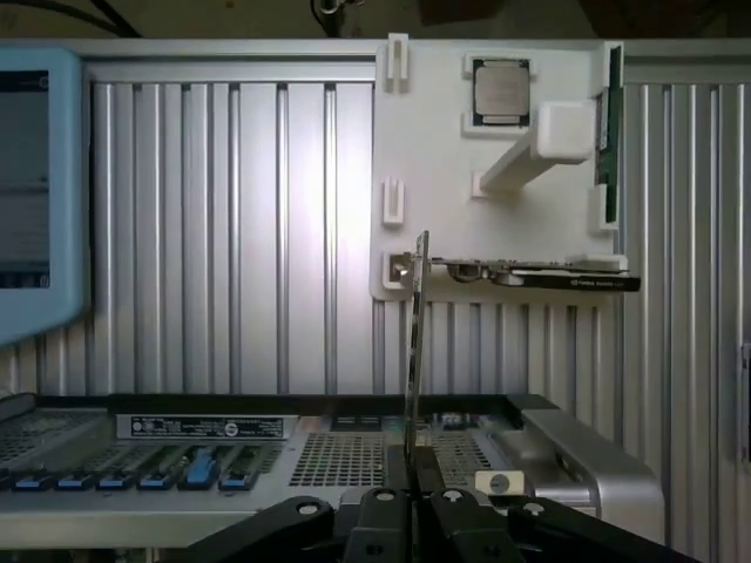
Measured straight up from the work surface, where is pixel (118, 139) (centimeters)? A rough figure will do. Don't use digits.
Zero centimetres
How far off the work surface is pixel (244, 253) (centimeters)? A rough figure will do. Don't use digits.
Zero centimetres
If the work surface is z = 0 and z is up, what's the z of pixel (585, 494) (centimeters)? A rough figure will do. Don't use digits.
Sixteen centimetres
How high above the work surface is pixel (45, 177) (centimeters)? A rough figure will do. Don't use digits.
Three centimetres
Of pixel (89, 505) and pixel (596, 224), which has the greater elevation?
Pixel (89, 505)
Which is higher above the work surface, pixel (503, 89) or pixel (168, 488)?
Pixel (168, 488)
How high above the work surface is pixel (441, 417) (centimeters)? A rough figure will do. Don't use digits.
Three centimetres
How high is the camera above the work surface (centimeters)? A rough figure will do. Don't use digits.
Thirty-eight centimetres
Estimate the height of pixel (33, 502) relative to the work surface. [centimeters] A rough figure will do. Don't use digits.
Sixteen centimetres
